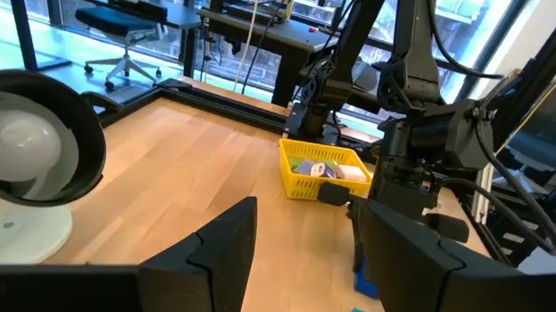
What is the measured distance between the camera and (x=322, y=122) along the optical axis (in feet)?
2.120

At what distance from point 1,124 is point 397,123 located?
0.396 metres

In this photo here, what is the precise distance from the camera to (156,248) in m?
0.336

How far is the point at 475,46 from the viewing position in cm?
298.8

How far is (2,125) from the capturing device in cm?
22.2

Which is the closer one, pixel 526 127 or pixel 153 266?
pixel 153 266

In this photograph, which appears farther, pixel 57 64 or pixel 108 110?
pixel 57 64

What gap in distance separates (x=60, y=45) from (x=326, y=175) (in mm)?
3752

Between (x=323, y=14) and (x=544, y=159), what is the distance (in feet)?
7.851

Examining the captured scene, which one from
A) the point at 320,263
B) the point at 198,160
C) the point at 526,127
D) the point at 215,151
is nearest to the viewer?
the point at 320,263

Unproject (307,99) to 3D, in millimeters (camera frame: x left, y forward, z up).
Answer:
(-65, 645, 126)

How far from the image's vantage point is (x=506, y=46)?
2787 millimetres

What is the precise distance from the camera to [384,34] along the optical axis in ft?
9.382

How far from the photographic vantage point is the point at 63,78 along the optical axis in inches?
97.90

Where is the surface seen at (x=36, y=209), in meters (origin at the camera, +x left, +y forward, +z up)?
(0.273, 0.323, -0.061)

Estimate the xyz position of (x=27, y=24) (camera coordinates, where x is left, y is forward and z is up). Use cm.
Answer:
(201.5, 232.9, 105.7)

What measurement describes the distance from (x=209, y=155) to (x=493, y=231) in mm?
677

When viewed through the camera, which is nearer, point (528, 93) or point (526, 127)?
point (528, 93)

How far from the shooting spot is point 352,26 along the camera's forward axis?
53.1 centimetres

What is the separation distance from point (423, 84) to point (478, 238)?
34.4cm

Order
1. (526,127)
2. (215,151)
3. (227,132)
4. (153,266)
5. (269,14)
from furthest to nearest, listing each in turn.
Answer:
(526,127)
(269,14)
(227,132)
(215,151)
(153,266)

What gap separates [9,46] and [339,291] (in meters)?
3.680

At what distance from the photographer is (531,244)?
0.668 meters
